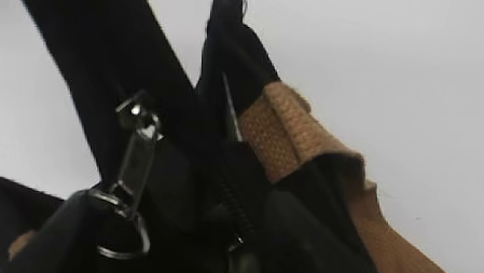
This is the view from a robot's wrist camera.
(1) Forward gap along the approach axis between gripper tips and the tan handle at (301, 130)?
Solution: The tan handle at (301, 130): 25 millimeters.
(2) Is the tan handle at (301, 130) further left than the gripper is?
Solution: No.
